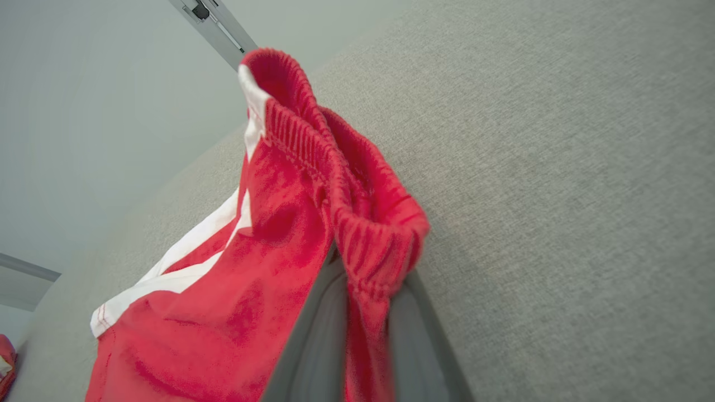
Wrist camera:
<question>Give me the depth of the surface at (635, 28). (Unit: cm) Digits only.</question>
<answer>14.8</answer>
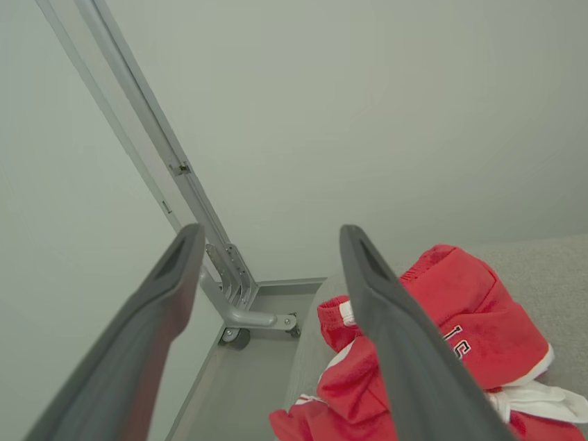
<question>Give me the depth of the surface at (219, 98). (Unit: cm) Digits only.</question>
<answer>62.9</answer>
